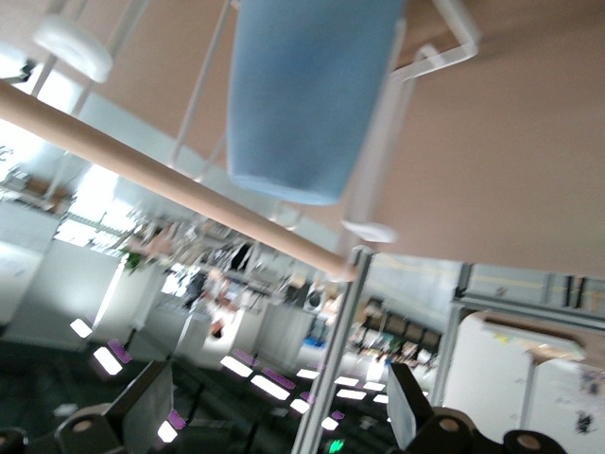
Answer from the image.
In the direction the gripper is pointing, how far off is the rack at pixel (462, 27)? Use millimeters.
roughly 86 millimeters
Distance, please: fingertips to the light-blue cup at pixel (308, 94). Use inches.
roughly 4.8 inches
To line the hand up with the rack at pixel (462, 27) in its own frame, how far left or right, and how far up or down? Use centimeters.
11.1 centimeters right, 18.6 centimeters up
